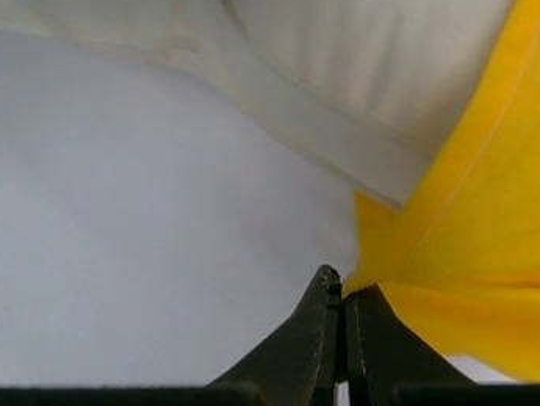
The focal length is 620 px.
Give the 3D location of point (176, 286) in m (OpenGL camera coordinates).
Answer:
(-0.051, -0.046, -0.354)

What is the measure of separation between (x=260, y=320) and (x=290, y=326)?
236 millimetres

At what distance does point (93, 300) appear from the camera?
0.372 metres

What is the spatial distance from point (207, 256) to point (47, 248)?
103 millimetres

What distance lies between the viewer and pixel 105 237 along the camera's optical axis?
37.2cm

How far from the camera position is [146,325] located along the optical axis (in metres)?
0.360

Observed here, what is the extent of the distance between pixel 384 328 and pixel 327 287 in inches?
1.07

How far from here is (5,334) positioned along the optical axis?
38.9cm

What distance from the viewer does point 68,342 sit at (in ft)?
1.234

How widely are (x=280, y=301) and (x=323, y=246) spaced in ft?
0.123

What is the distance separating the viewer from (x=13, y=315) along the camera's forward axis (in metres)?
0.388

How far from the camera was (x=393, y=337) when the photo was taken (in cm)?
9.5

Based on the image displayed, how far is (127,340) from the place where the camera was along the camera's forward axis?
0.364 meters

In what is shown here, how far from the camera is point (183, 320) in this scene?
0.351 metres

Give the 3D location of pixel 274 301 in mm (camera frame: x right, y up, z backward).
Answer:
(4, -52, -332)

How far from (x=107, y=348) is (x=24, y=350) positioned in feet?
0.178

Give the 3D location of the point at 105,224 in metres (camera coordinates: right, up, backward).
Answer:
(-0.094, -0.012, -0.372)
